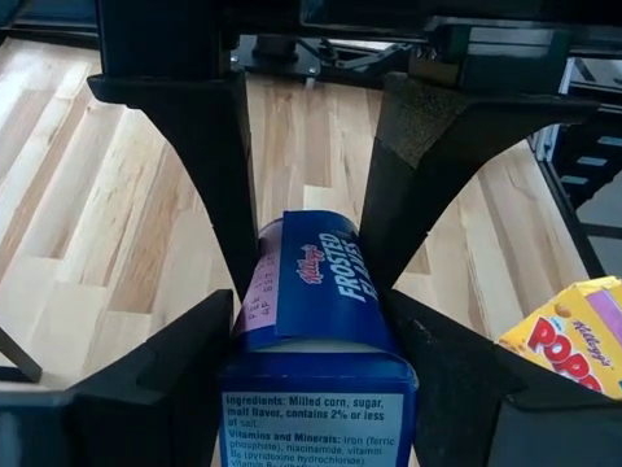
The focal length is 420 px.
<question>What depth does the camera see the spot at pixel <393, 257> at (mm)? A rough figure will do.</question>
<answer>118</answer>
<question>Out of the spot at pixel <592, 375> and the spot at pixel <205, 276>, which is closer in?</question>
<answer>spot at pixel <592, 375></answer>
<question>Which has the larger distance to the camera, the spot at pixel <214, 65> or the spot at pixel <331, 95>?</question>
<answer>spot at pixel <331, 95></answer>
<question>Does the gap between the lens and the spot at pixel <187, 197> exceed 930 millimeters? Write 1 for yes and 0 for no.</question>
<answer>0</answer>
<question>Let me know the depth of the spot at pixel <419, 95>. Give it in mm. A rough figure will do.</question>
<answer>109</answer>
